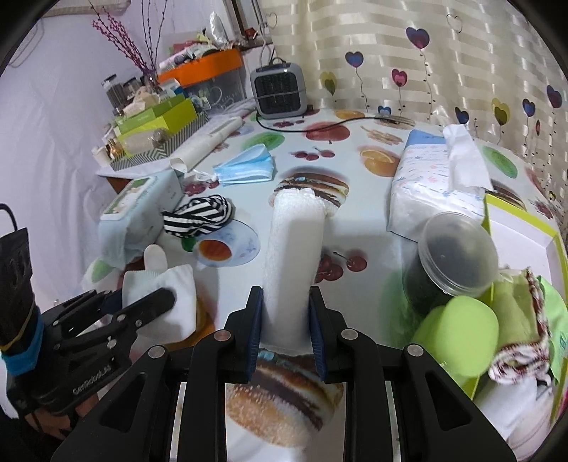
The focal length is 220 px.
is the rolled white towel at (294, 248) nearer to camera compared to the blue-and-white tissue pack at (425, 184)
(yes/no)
Yes.
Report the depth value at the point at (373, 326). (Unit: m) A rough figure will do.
I'd say 0.15 meters.
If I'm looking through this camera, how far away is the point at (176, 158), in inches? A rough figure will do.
The camera is 14 inches from the point at (176, 158).
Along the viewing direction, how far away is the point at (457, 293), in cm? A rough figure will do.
About 10 centimeters.
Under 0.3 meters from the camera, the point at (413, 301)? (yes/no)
Yes.
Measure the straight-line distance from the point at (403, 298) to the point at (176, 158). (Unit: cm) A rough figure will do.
Roughly 41 centimeters.
